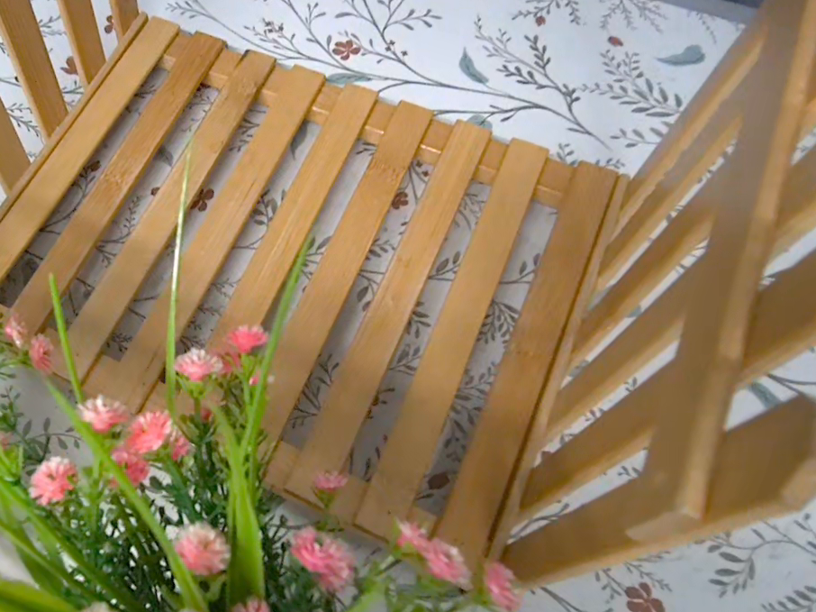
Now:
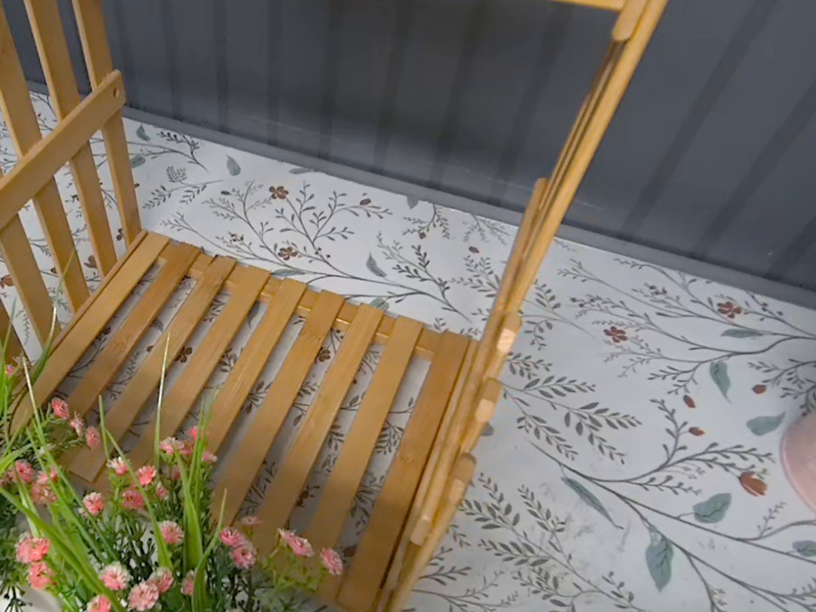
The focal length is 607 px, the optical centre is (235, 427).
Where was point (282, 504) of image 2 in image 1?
[346, 418]
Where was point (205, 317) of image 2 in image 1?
[232, 144]
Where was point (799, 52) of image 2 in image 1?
out of view
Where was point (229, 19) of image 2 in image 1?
out of view
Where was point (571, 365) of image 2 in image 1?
hidden
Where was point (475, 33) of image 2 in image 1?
out of view
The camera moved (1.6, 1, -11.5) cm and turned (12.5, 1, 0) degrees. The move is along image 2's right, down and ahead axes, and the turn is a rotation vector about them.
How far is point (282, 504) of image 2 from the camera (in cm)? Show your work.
In image 1: (346, 418)
Lens distortion: small
With the camera's turn undone = (346, 418) rotated by (-12.5, -1, 0) degrees = (337, 552)
Shift in x = 337 - 282 = 55 px
Pixels from centre = 337 - 235 = 102 px
Depth = (focal length × move right - pixels from centre × move ahead) / shift = (607 × 1.6 - 102 × (-11.5)) / 55 = (971.2 - (-1173)) / 55 = 2144.2 / 55 = 39.0 cm
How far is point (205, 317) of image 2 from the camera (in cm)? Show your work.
In image 1: (232, 144)
Lens distortion: small, but non-square pixels can throw off triangulation
Depth by eye ≈ 48.6 cm
